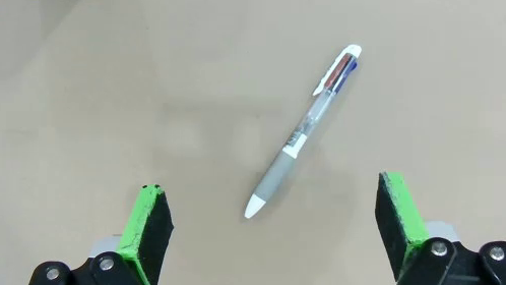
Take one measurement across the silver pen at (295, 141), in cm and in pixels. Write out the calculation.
True size ≈ 14.1 cm
Edge pixels: (247, 218), (356, 45)
Size in pixels = √((356 - 247)² + (218 - 45)²) = 204 px
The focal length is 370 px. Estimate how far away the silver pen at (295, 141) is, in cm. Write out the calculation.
Distance = focal length · true size / size in pixels = 370 · 14.1 / 204 = 25.6 cm
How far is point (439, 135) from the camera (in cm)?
26.5
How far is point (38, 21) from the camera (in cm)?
23.2
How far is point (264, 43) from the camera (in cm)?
25.3
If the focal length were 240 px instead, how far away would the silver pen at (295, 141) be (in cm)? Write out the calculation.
Distance = focal length · true size / size in pixels = 240 · 14.1 / 204 = 16.6 cm
